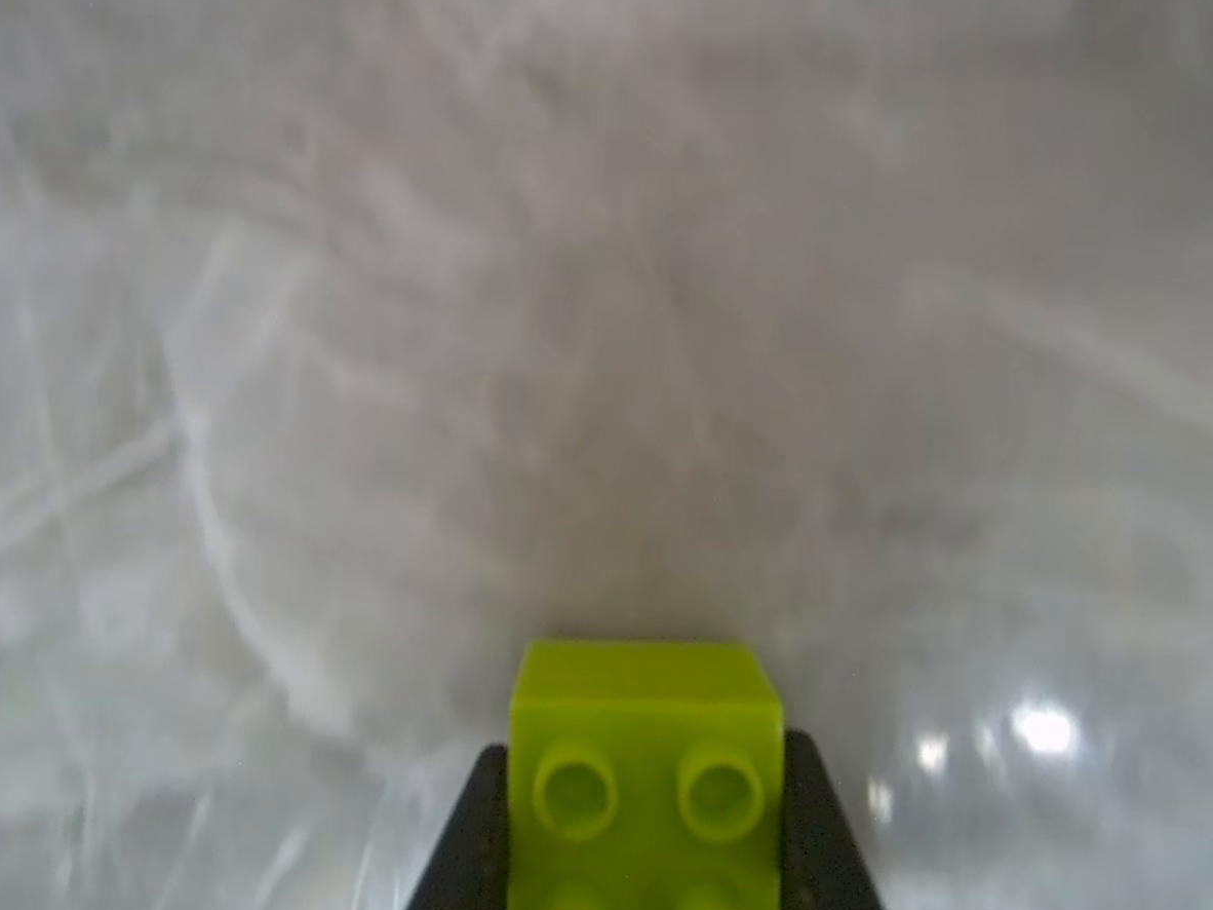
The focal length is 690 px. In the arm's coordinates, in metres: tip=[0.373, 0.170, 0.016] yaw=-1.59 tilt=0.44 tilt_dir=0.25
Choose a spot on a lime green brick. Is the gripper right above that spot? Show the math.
Lime green brick: at (642, 724)
Where the gripper would land: (604, 789)
Gap right in the image ≈ 0.007 m
Gap up in the image ≈ 0.016 m
Image right, in the arm's axes = (cos(yaw), sin(yaw)) = (cos(-1.59), sin(-1.59)) = (-0.019, -1.000)
Image up, in the arm's axes = (-sin(yaw), cos(yaw)) = (1.000, -0.019)
Move = gap right * image right + gap up * image up = 0.007 * (-0.019, -1.000) + 0.016 * (1.000, -0.019) = (0.016, -0.007) m
Target = tip + move = (0.373, 0.170) + (0.016, -0.007) = (0.389, 0.163) m
Length of the move = sqrt(0.016^2 + (-0.007)^2) = 0.017 m
Lined up (within 0.02 m)? 0.017 < 0.02, so yes
